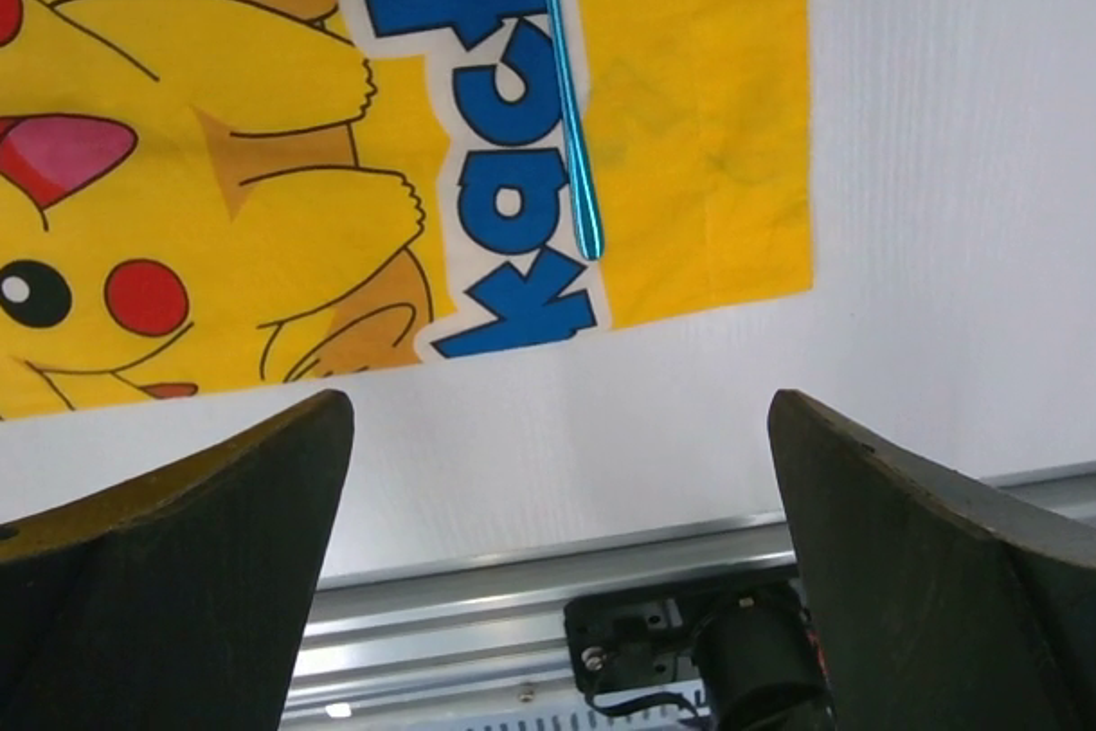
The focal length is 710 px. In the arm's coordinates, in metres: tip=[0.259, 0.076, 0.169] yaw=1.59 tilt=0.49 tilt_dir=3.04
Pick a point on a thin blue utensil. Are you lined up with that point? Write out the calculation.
Thin blue utensil: at (580, 173)
Spot straight below the gripper: (538, 211)
Gap right in the picture ≈ 0.017 m
Gap up in the picture ≈ 0.016 m
Picture right, in the arm's axes = (cos(yaw), sin(yaw)) = (cos(1.59), sin(1.59)) = (-0.019, 1.000)
Picture up, in the arm's axes = (-sin(yaw), cos(yaw)) = (-1.000, -0.019)
Move = gap right * picture right + gap up * picture up = 0.017 * (-0.019, 1.000) + 0.016 * (-1.000, -0.019) = (-0.016, 0.017) m
Target = tip + move = (0.259, 0.076) + (-0.016, 0.017) = (0.243, 0.093) m
Length of the move = sqrt((-0.016)^2 + 0.017^2) = 0.023 m
Lined up (within 0.02 m)? 0.023 >= 0.02, so no
